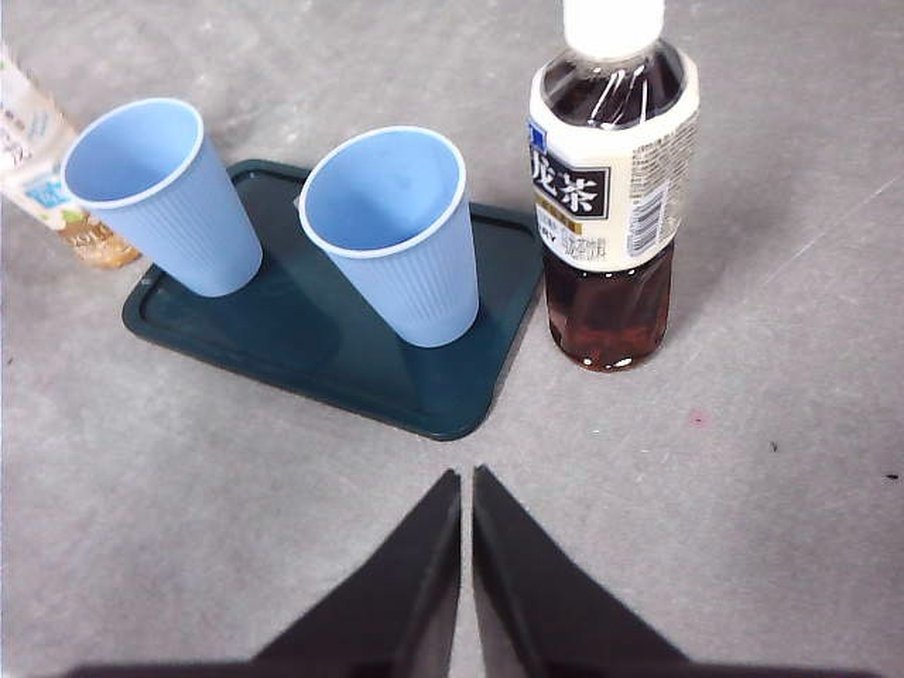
<question>What two moves in the plane at right angles to the fingers would put the TCP in line with the dark bottle?
A) 5.3 cm left; 4.1 cm down B) 5.3 cm left; 4.1 cm up C) 5.3 cm right; 4.1 cm up D) 5.3 cm right; 4.1 cm down</question>
<answer>C</answer>
<question>From the tips of the fingers, how far forward along the approach axis is the dark bottle?
A) 9.2 cm B) 13.0 cm C) 6.5 cm D) 18.3 cm</question>
<answer>B</answer>
